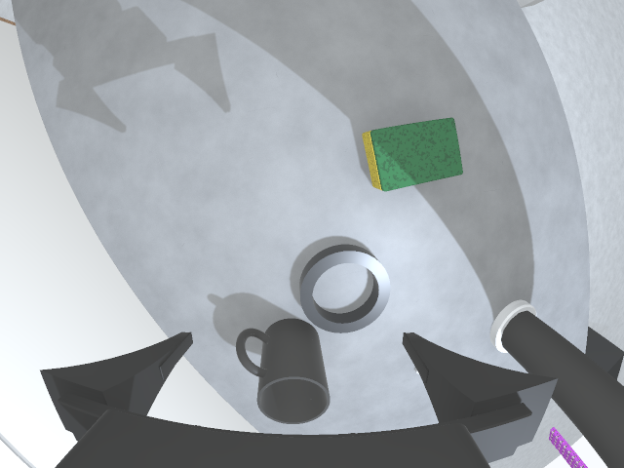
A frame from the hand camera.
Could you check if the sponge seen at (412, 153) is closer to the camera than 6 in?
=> no
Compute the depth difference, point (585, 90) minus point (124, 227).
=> 29.1 in
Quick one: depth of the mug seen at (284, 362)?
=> 10.8 in
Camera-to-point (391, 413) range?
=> 16.6 in
